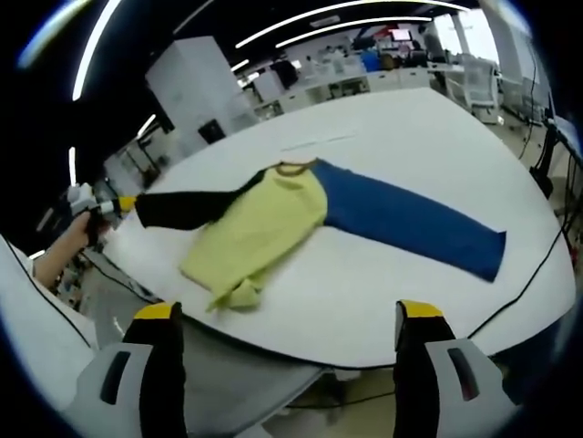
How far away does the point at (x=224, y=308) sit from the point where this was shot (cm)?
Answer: 28.1 centimetres or so.
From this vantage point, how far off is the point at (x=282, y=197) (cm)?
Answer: That's 42.7 centimetres.
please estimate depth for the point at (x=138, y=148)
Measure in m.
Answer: Estimated at 4.171 metres.
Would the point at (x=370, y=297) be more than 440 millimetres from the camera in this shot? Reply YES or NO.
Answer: NO
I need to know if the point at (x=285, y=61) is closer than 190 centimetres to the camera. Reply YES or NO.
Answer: NO
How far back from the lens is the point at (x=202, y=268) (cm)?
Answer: The depth is 36.7 centimetres.
